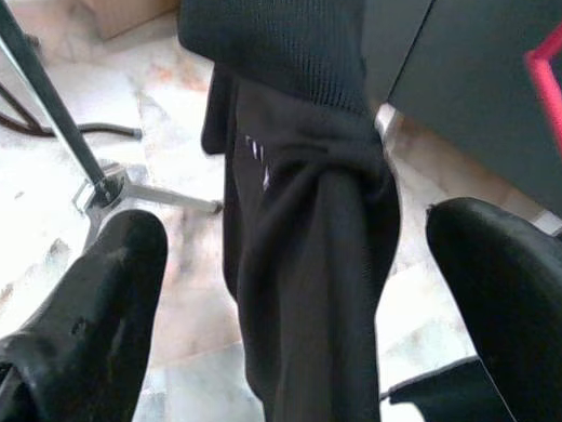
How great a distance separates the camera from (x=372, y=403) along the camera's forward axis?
72 mm

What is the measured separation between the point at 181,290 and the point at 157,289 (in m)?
0.775

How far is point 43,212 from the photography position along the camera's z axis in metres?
0.877

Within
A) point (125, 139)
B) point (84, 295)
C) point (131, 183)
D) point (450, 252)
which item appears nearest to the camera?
point (84, 295)

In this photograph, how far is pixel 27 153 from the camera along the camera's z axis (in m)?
0.951

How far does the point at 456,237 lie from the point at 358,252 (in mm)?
23

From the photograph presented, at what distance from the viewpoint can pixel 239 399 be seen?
74.4 cm

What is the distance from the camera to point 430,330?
2.873ft

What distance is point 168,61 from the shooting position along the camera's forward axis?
1190mm

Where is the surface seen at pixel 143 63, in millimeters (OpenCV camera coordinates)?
(-381, -407, 1173)

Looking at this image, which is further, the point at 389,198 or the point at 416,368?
the point at 416,368

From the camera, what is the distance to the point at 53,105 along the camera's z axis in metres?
0.450

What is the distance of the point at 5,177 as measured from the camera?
2.979 ft

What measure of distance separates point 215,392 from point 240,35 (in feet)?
2.417

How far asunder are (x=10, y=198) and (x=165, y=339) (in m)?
0.457

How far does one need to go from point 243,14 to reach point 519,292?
8.4cm

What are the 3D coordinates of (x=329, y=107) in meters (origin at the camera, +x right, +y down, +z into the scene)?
(0.011, -0.023, 0.098)

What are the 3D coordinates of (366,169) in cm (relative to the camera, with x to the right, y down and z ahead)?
(1.8, -0.9, 9.2)

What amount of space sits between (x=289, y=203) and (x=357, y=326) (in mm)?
34

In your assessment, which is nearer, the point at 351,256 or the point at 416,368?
the point at 351,256

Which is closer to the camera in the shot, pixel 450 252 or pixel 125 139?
pixel 450 252

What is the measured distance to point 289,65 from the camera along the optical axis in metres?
0.102

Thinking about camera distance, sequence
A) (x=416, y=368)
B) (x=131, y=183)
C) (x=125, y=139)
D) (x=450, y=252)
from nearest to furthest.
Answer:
(x=450, y=252)
(x=131, y=183)
(x=416, y=368)
(x=125, y=139)
